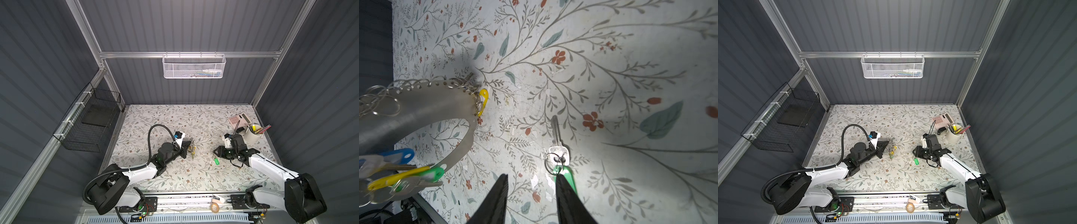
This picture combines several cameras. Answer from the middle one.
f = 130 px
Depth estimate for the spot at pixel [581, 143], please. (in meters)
0.133 m
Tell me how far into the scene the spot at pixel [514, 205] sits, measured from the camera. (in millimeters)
184 mm
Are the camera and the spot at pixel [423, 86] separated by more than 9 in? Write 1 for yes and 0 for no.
0
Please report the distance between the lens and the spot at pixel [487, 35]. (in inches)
8.2 in
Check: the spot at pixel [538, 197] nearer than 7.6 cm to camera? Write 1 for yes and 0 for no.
0
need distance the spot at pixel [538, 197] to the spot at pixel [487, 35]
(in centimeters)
23.9 cm
